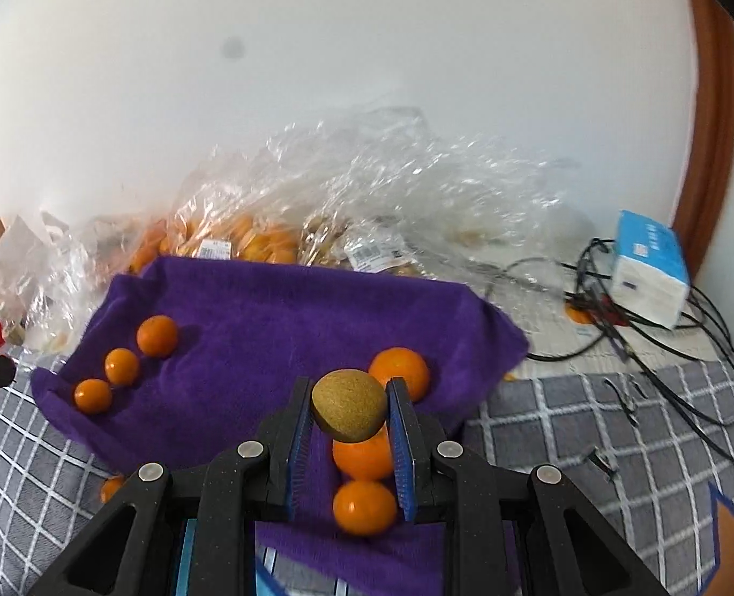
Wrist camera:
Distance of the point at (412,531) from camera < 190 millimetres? yep
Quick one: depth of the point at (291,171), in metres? Around 0.339 metres.
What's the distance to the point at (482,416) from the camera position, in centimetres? Close to 20.2 centimetres.
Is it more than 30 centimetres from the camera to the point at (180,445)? nope
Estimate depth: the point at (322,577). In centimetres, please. Maybe 12.9 centimetres.
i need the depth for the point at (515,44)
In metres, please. That's 0.252 metres.
